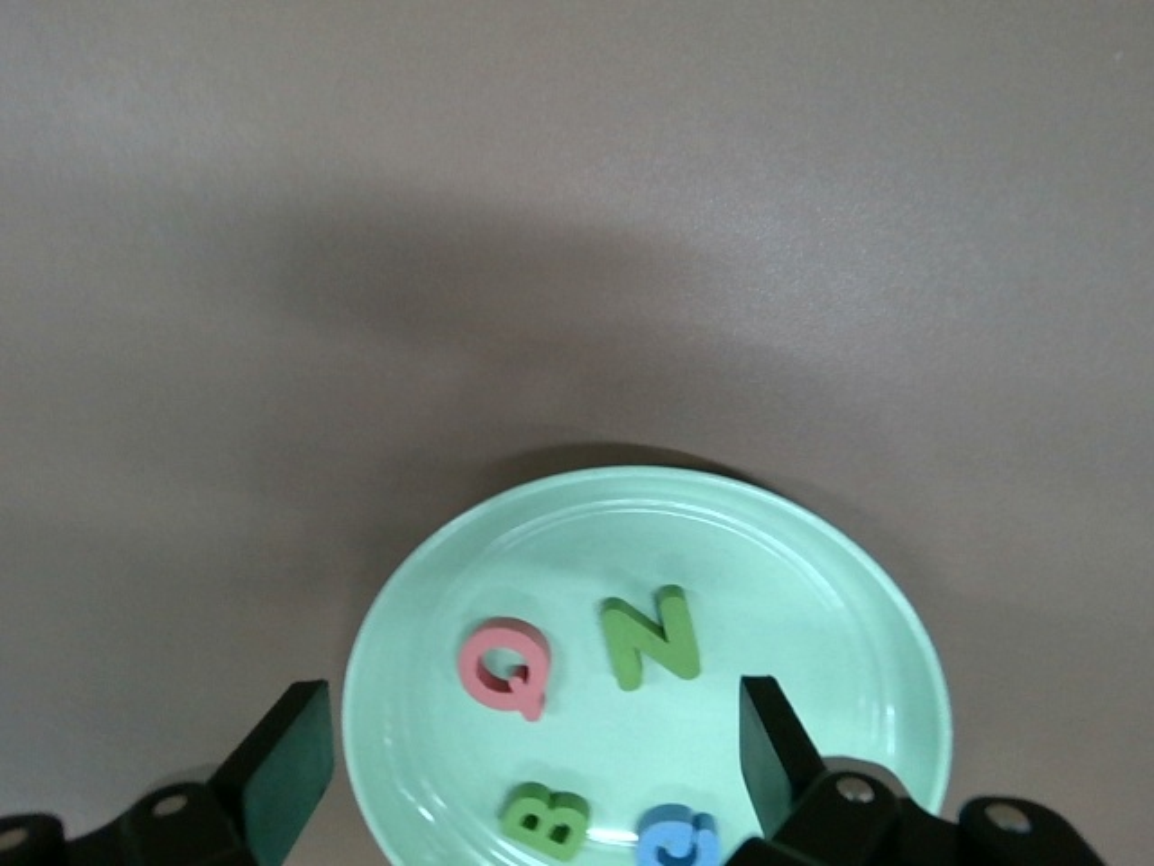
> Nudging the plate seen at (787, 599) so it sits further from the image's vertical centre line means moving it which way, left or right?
right
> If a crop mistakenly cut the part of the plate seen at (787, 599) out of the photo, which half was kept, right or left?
left
